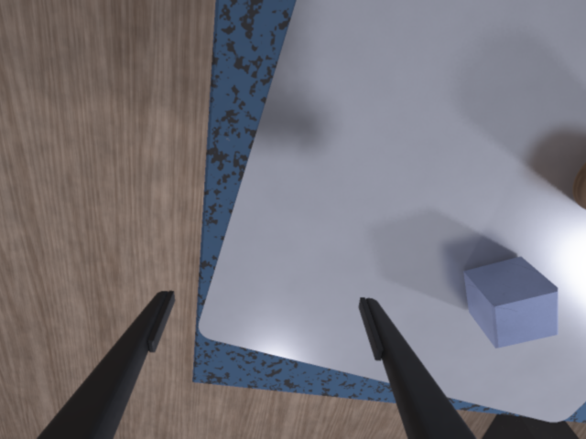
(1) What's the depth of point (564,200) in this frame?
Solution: 23.3 cm
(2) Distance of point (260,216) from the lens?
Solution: 22.6 cm
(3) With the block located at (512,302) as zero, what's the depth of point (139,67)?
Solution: 57.2 cm
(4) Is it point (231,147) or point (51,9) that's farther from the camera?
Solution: point (51,9)
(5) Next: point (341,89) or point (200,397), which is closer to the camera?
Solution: point (341,89)
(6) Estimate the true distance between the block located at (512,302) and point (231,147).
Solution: 18.5 cm
